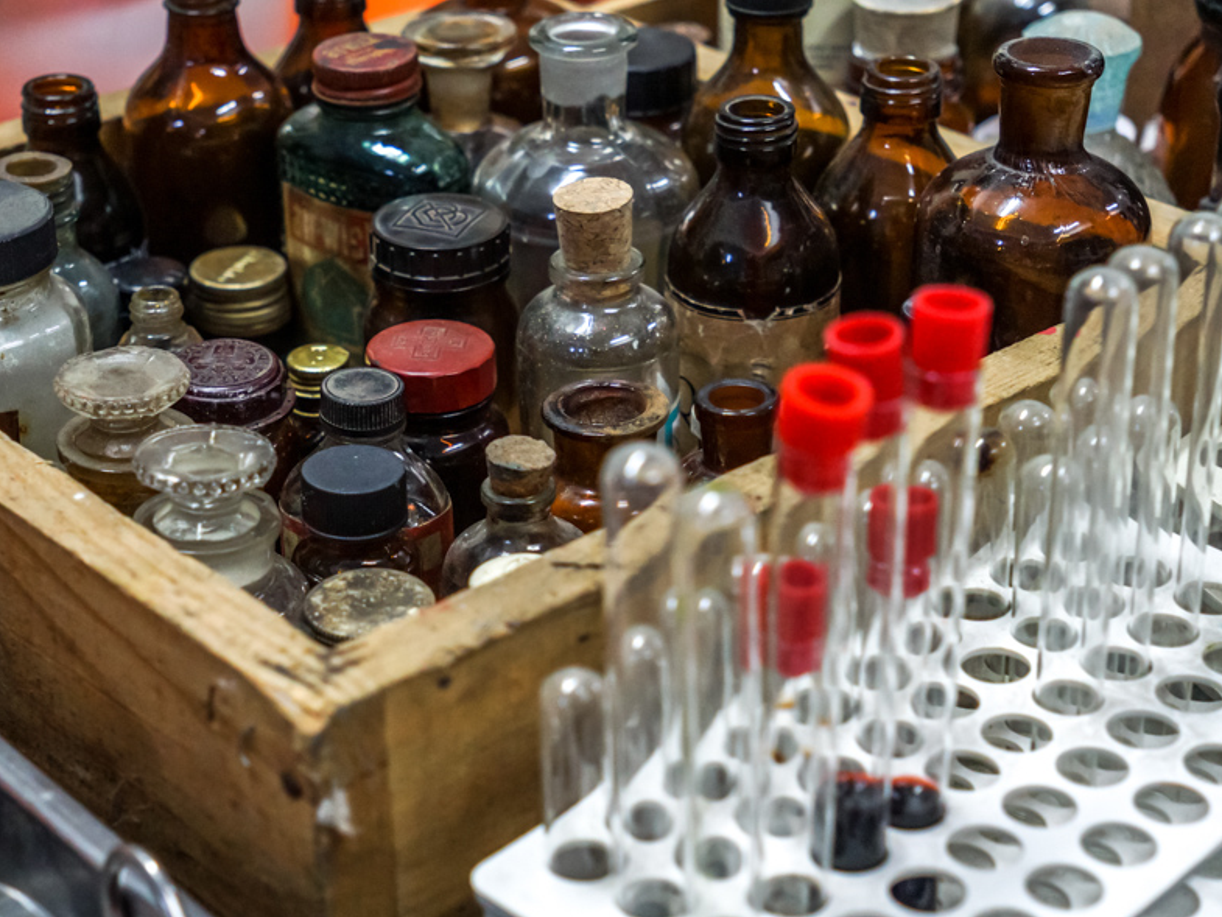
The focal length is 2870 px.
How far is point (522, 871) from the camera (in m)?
0.680
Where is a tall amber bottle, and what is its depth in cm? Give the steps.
Location: (1028, 195)
Opposite edges: (995, 347), (1070, 41)
Size in pixels = sqrt((1070 - 995)^2 + (347 - 41)^2) = 315 px
Real size ≈ 9.1 cm
Distance from the camera = focal length * real size / size in pixels = 2870 * 9.1 / 315 = 82.9 cm
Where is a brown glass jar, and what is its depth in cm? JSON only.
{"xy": [204, 125], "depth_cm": 94.3}
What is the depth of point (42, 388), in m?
0.847
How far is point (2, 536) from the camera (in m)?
0.757
